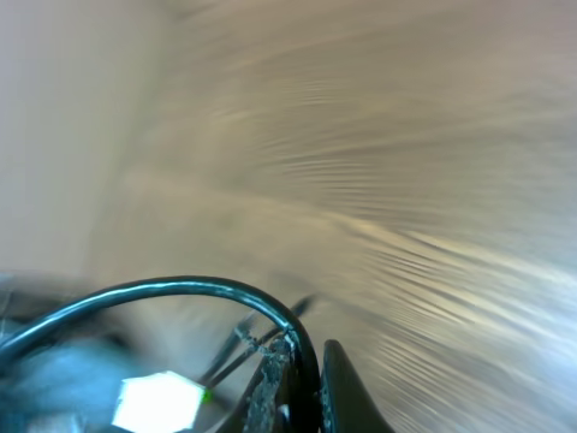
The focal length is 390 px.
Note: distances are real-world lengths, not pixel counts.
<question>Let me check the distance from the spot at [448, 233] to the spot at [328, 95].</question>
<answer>approx 9.1 inches</answer>
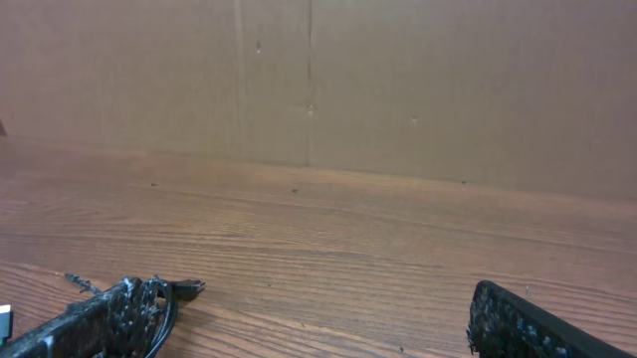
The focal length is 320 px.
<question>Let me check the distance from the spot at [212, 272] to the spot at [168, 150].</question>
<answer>approx 17.7 inches</answer>
